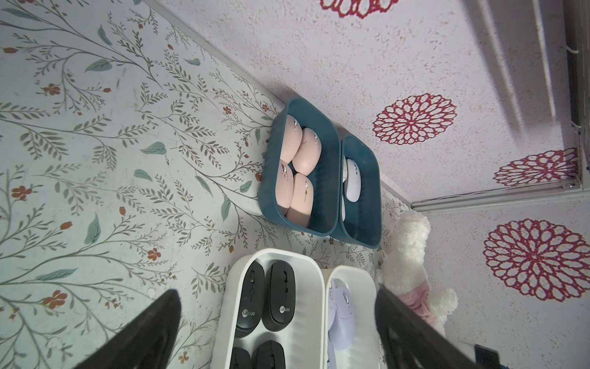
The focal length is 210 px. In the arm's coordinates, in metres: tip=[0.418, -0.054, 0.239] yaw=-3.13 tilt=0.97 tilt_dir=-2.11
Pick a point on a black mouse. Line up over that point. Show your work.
Black mouse: at (279, 295)
Where the gripper would land: (173, 269)
Error right in the picture ≈ 0.155 m
Error up in the picture ≈ -0.042 m
Picture right, in the arm's axes = (cos(yaw), sin(yaw)) = (cos(-3.13), sin(-3.13)) = (-1.000, -0.012)
Picture up, in the arm's axes = (-sin(yaw), cos(yaw)) = (0.012, -1.000)
Move = error right × picture right + error up × picture up = 0.155 × (-1.000, -0.012) + (-0.042) × (0.012, -1.000) = (-0.156, 0.040) m
Target = tip + move = (0.418, -0.054) + (-0.156, 0.040) = (0.262, -0.014) m
Length of the move = √((-0.156)² + 0.040²) = 0.161 m
Lined up to begin with (within 0.02 m)? 0.161 ≥ 0.02, so no
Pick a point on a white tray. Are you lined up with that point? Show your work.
White tray: at (300, 339)
Where the gripper would land: (173, 269)
Error right in the picture ≈ 0.208 m
Error up in the picture ≈ -0.111 m
Picture right, in the arm's axes = (cos(yaw), sin(yaw)) = (cos(-3.13), sin(-3.13)) = (-1.000, -0.012)
Picture up, in the arm's axes = (-sin(yaw), cos(yaw)) = (0.012, -1.000)
Move = error right × picture right + error up × picture up = 0.208 × (-1.000, -0.012) + (-0.111) × (0.012, -1.000) = (-0.209, 0.109) m
Target = tip + move = (0.418, -0.054) + (-0.209, 0.109) = (0.209, 0.055) m
Length of the move = √((-0.209)² + 0.109²) = 0.236 m
Lined up (within 0.02 m)? 0.236 ≥ 0.02, so no
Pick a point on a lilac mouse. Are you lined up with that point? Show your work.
Lilac mouse: at (341, 332)
Where the gripper would land: (173, 269)
Error right in the picture ≈ 0.307 m
Error up in the picture ≈ -0.120 m
Picture right, in the arm's axes = (cos(yaw), sin(yaw)) = (cos(-3.13), sin(-3.13)) = (-1.000, -0.012)
Picture up, in the arm's axes = (-sin(yaw), cos(yaw)) = (0.012, -1.000)
Move = error right × picture right + error up × picture up = 0.307 × (-1.000, -0.012) + (-0.120) × (0.012, -1.000) = (-0.308, 0.116) m
Target = tip + move = (0.418, -0.054) + (-0.308, 0.116) = (0.110, 0.062) m
Length of the move = √((-0.308)² + 0.116²) = 0.329 m
Lined up (within 0.02 m)? 0.329 ≥ 0.02, so no
